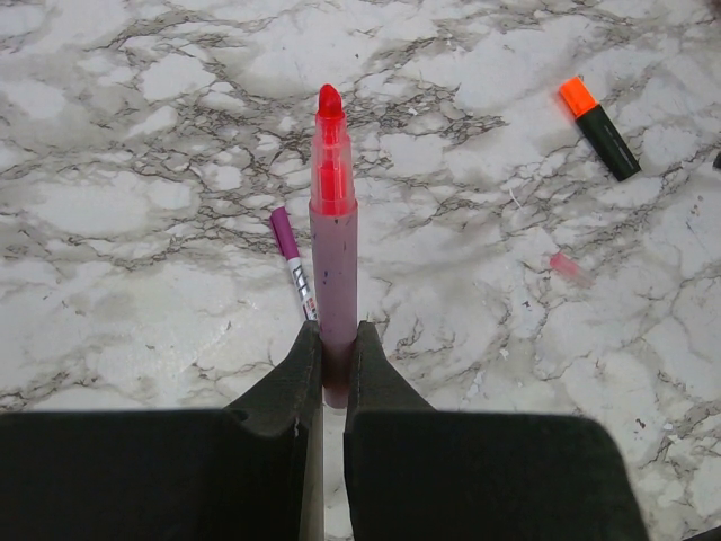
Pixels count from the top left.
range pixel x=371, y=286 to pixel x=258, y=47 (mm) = 231
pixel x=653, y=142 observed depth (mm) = 436
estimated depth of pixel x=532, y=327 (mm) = 368
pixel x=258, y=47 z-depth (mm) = 381
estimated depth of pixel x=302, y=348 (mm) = 116
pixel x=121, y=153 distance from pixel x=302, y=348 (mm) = 305
